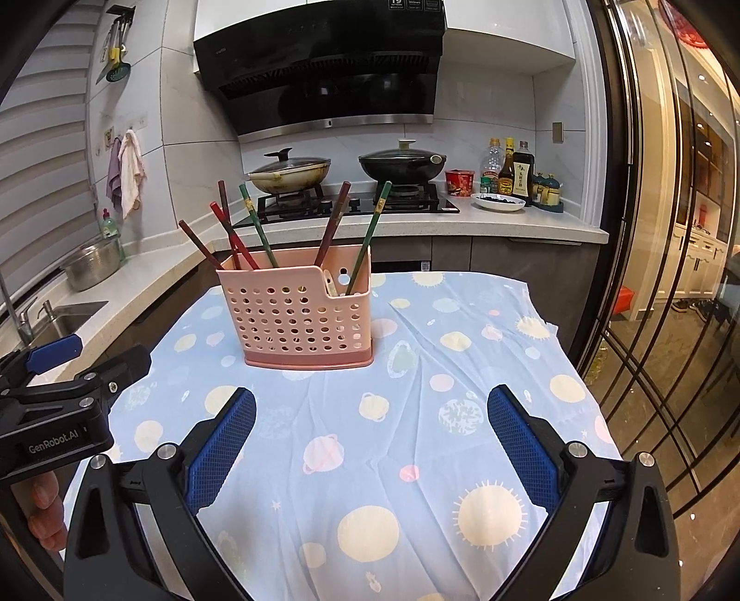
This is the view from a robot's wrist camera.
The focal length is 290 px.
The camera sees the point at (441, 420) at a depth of two hundred eighty-nine millimetres.
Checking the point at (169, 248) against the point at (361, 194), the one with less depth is the point at (169, 248).
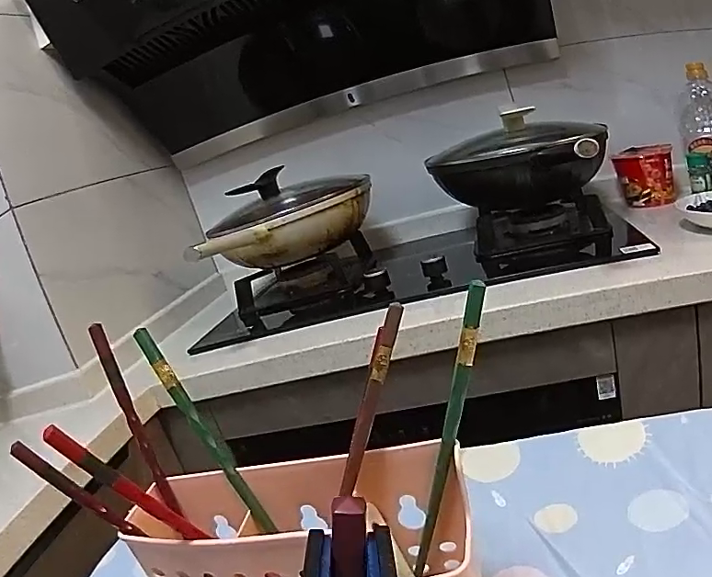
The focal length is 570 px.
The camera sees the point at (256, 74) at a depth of one thousand one hundred thirty-nine millimetres.
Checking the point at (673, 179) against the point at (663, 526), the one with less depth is the point at (663, 526).
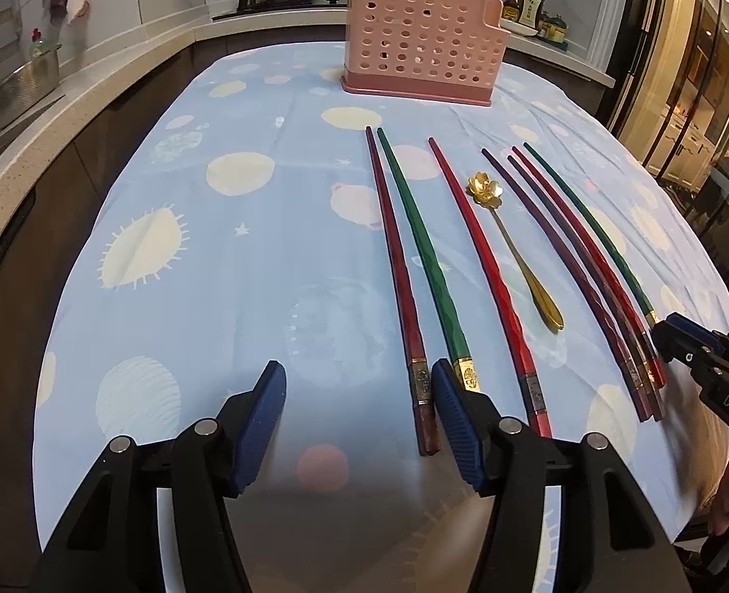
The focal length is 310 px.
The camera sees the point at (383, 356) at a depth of one hundred thirty-two millimetres.
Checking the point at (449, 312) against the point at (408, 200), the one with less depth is the point at (449, 312).
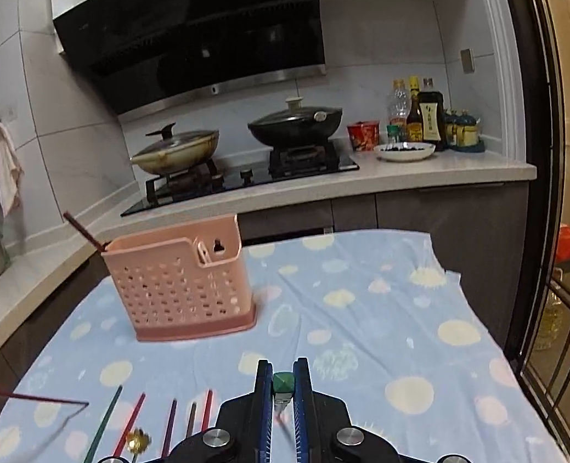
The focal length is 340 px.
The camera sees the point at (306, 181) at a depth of nine hundred sixteen millimetres.
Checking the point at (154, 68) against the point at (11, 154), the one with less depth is the point at (11, 154).
